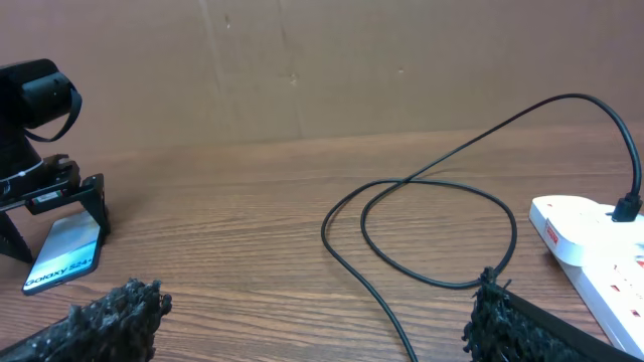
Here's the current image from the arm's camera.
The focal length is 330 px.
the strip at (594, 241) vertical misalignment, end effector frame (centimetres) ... 8.1 down
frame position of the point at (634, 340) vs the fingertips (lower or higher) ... lower
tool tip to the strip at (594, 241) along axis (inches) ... 5.7
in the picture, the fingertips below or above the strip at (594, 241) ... below
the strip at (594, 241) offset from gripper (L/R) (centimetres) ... 21.9 to the right
